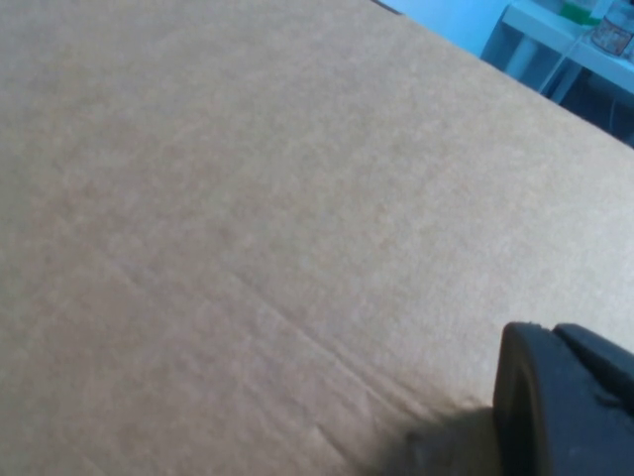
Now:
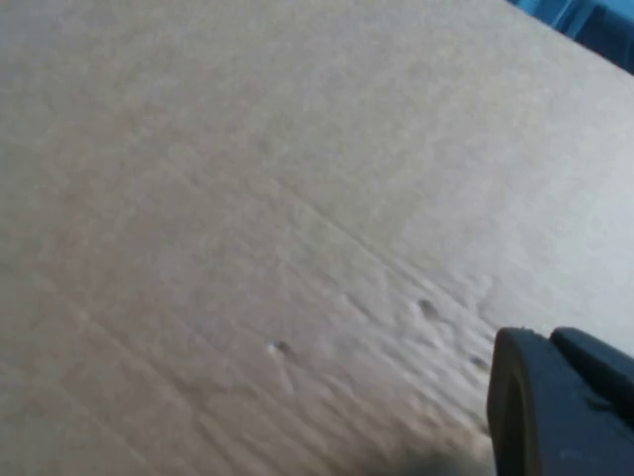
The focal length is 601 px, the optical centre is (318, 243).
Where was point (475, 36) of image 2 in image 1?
[466, 106]
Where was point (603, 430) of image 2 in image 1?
on the gripper
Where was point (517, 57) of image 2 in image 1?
[511, 129]
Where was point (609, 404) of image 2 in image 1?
on the gripper
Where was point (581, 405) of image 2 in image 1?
on the gripper
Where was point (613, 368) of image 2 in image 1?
on the gripper
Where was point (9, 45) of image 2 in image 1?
out of view
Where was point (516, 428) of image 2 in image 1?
on the gripper
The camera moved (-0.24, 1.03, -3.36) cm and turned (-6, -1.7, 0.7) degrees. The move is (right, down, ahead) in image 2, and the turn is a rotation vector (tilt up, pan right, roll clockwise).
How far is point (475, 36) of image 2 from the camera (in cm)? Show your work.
In image 1: (466, 106)
Lens distortion: small
Corrected for the turn = (466, 106) rotated by (6, 1.7, -0.7) degrees = (488, 35)
Parallax in x = 488 − 475 = 13 px
Pixels from centre = 488 − 318 = 170 px
Depth = (focal length × move right − pixels from centre × move ahead) / parallax = (601 × (-0.24) − 170 × (-3.36)) / 13 = (-144.24 − (-571.2)) / 13 = 426.96 / 13 = 32.8 cm
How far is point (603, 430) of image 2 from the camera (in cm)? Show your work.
In image 1: it moves with the camera, so can't triangulate
Estimated depth ≈ 7.9 cm
